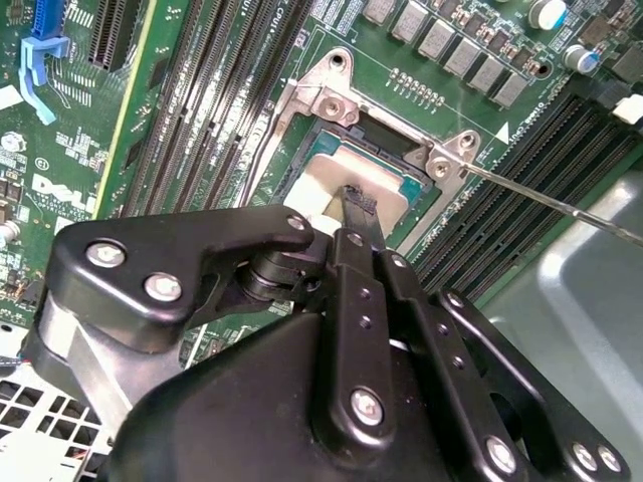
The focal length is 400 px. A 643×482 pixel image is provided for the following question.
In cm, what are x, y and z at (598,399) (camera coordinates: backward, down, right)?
(-13.2, 5.4, 9.3)

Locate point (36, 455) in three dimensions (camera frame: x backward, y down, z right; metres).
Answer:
(-0.219, 0.121, -0.157)

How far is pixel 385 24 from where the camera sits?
0.122m

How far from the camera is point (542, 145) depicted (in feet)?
0.478

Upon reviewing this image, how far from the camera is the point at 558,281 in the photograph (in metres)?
0.168

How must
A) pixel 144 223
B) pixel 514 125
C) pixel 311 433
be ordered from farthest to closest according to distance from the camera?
pixel 514 125 → pixel 144 223 → pixel 311 433

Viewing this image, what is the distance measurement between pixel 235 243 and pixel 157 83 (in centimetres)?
6.9

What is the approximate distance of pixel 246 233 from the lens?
9.6cm

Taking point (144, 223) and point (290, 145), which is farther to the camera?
point (290, 145)

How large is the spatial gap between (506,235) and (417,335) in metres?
0.097

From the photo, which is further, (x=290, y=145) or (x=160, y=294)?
(x=290, y=145)

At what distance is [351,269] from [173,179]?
8.9cm

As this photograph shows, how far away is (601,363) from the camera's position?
137 mm

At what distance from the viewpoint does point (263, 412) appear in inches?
2.37

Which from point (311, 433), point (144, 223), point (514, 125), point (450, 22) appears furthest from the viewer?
point (514, 125)

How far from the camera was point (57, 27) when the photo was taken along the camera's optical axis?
12.3 cm

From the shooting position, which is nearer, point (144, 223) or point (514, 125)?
point (144, 223)

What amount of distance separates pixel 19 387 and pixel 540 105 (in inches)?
12.21

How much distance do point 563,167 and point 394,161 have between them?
0.066 m

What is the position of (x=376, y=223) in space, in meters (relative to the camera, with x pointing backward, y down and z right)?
(-0.141, -0.005, 0.020)

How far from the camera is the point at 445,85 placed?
136 mm

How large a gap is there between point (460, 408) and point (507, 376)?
0.112ft

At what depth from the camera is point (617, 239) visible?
15.4cm
